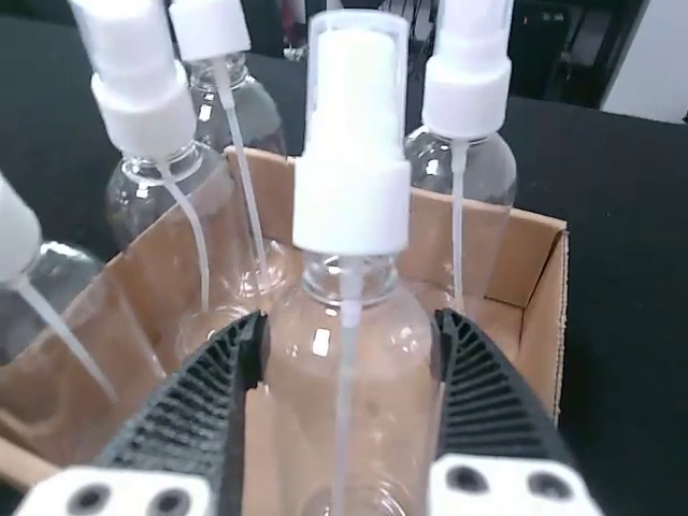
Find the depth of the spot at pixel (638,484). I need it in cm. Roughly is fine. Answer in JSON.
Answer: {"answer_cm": 18}
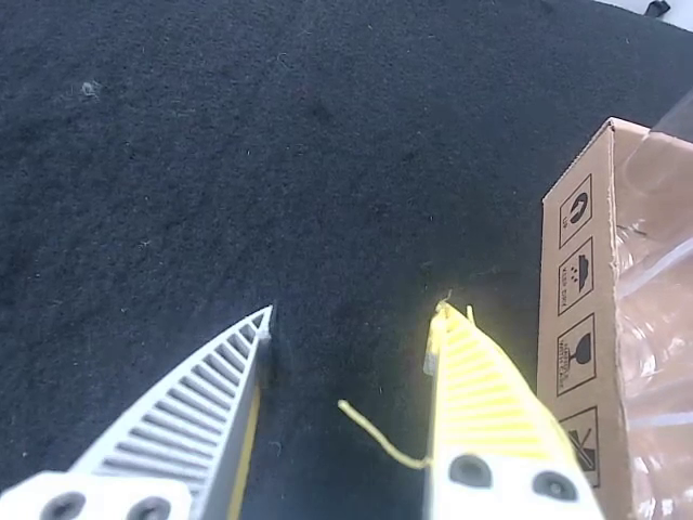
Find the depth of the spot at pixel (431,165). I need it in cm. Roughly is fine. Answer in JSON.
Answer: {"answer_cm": 21}
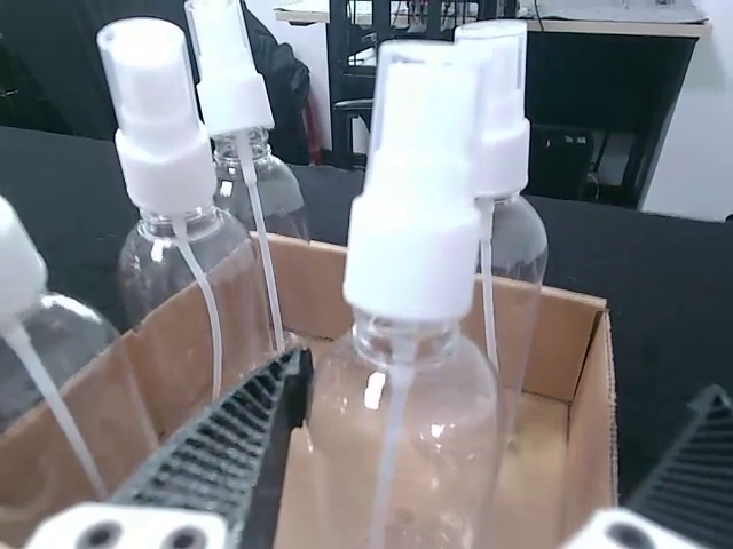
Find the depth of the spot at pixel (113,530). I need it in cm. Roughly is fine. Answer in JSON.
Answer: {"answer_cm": 7}
